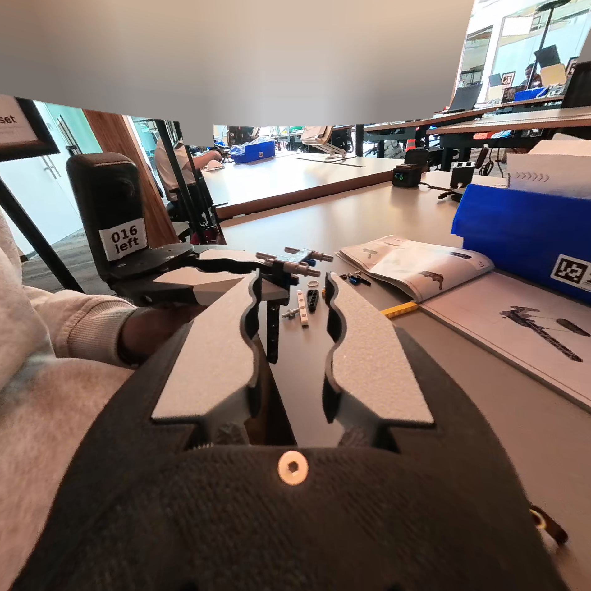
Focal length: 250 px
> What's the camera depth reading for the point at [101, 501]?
1.9 inches
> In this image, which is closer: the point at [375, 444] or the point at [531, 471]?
The point at [375, 444]
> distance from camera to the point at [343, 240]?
19.1 inches
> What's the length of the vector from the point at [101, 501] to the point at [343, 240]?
18.8 inches
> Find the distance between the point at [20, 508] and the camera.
4.3 inches
